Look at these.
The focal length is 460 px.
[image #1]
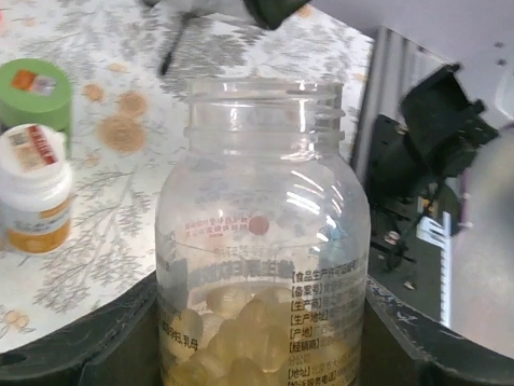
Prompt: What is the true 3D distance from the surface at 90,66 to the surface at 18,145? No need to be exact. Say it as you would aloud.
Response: twenty-two centimetres

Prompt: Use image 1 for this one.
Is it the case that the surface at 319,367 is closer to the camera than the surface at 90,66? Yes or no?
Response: yes

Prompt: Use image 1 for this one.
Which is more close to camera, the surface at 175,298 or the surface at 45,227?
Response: the surface at 175,298

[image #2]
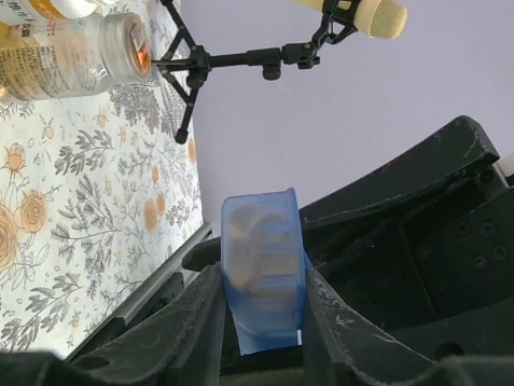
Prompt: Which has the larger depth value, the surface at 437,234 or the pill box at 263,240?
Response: the surface at 437,234

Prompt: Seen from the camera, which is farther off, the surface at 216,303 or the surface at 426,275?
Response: the surface at 426,275

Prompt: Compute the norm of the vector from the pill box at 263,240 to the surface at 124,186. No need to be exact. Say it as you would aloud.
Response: thirty-seven centimetres

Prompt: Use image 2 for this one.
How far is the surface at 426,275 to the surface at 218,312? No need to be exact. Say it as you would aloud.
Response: ten centimetres

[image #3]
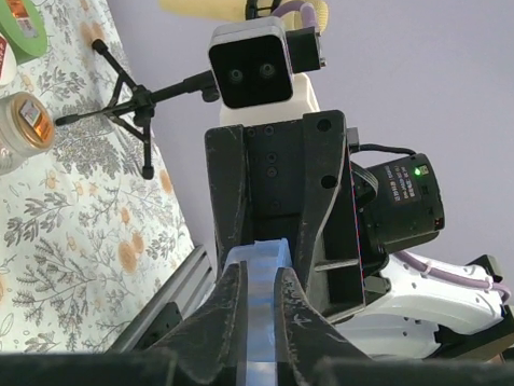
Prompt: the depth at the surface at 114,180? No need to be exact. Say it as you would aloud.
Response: fifty-nine centimetres

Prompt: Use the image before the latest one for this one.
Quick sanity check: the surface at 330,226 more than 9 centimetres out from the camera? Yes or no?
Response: yes

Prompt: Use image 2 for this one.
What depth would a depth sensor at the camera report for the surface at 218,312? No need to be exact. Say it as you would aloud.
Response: twelve centimetres

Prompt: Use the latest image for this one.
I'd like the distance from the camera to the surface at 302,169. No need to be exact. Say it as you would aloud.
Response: twenty-four centimetres

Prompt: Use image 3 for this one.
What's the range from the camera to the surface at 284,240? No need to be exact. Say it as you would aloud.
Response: seventeen centimetres

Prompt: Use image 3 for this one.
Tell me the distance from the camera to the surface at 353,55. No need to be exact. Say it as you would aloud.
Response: seventy-four centimetres

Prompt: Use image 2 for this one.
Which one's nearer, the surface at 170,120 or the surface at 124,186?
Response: the surface at 124,186

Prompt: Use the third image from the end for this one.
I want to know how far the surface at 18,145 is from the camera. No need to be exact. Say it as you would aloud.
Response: twenty-nine centimetres

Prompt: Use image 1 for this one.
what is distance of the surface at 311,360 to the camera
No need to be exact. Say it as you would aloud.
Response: nine centimetres

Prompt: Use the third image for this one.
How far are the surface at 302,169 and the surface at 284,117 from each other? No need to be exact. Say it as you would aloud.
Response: four centimetres

